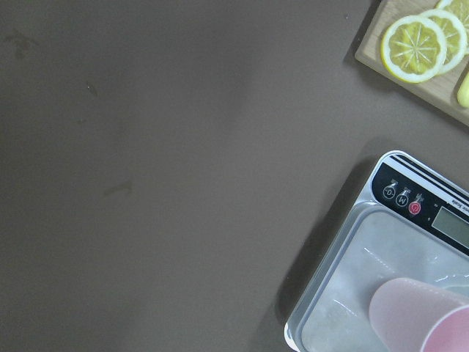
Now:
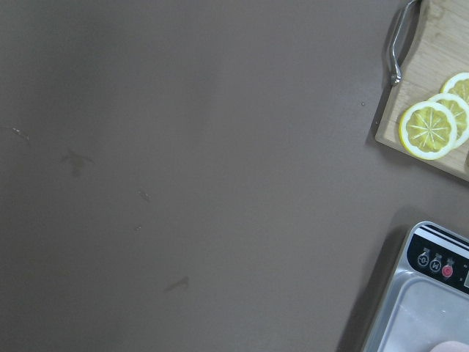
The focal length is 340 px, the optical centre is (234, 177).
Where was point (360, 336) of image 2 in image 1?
[312, 268]
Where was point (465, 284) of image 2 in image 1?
[433, 225]
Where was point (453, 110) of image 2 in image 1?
[446, 30]
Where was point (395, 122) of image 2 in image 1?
[378, 36]
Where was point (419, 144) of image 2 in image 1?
[401, 64]
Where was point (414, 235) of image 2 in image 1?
[382, 164]
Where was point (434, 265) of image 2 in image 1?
[401, 200]
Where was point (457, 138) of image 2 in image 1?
[446, 62]
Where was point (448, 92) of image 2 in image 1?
[443, 9]
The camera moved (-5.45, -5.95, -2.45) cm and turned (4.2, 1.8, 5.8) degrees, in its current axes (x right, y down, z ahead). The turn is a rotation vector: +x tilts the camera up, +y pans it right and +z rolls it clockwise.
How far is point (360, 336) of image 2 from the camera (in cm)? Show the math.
Same point in image 1: (312, 268)
Lens distortion: small
Corrected for the turn = (312, 268) rotated by (-4.2, -1.8, -5.8) degrees = (313, 286)
Parallax in y = 286 - 336 = -50 px
Pixels from centre = 286 - 177 = 109 px
Depth = (focal length · move down - pixels from centre · move ahead) / parallax = (340 · (-5.95) - 109 · (-2.45)) / (-50) = (-2023 - (-267.05)) / (-50) = -1755.95 / (-50) = 35.1 cm
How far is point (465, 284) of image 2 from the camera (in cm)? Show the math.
Same point in image 1: (433, 225)
Lens distortion: small
Corrected for the turn = (433, 225) rotated by (-4.2, -1.8, -5.8) degrees = (426, 230)
Parallax in y = 230 - 284 = -54 px
Pixels from centre = 230 - 177 = 53 px
Depth = (focal length · move down - pixels from centre · move ahead) / parallax = (340 · (-5.95) - 53 · (-2.45)) / (-54) = (-2023 - (-129.85)) / (-54) = -1893.15 / (-54) = 35.1 cm
